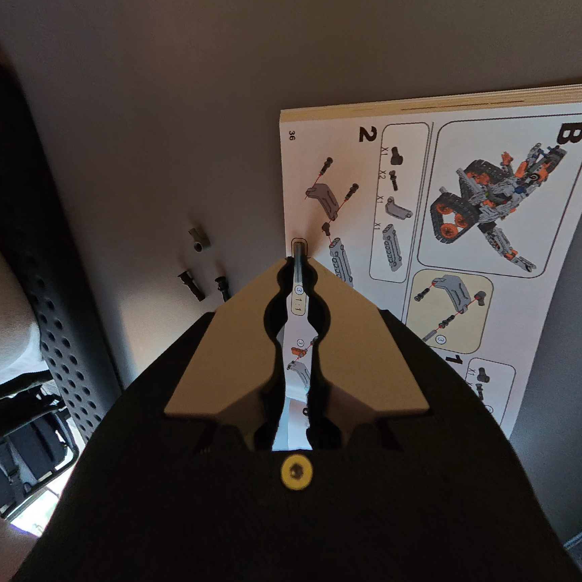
Which is nearer to the camera, would you say: the surface at column 200, row 440 or the surface at column 6, row 560? Use a full sentence. Of the surface at column 200, row 440 and the surface at column 6, row 560, nearest the camera position is the surface at column 200, row 440.
For the surface at column 13, row 50 and the booklet at column 503, row 310, which is farther from the camera? Use a full sentence. Of the pair the surface at column 13, row 50 and the booklet at column 503, row 310, the one farther out is the surface at column 13, row 50.
Relative to the camera, is the surface at column 38, row 63 nearer than the surface at column 196, row 118? No.
Checking: how far is the surface at column 494, row 237 from my camera right now? Use a full sentence. The surface at column 494, row 237 sits 112 mm from the camera.
How far back from the lens is the surface at column 200, row 87? Use a full sentence. The surface at column 200, row 87 sits 139 mm from the camera.
